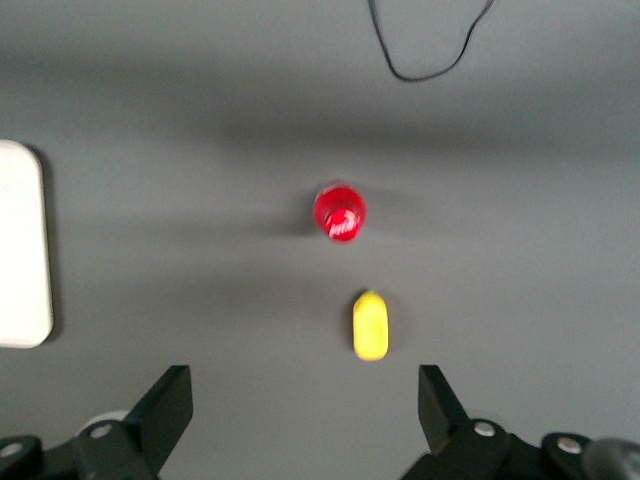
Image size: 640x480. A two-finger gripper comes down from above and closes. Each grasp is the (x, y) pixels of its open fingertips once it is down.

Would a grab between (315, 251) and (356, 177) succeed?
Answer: Yes

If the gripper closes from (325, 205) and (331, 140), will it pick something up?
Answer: No

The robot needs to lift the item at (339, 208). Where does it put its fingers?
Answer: [[309, 221], [366, 200]]

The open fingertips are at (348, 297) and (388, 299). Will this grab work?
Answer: Yes

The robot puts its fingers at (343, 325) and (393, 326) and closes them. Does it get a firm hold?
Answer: Yes

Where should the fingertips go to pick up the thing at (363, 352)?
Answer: [[344, 321], [392, 319]]

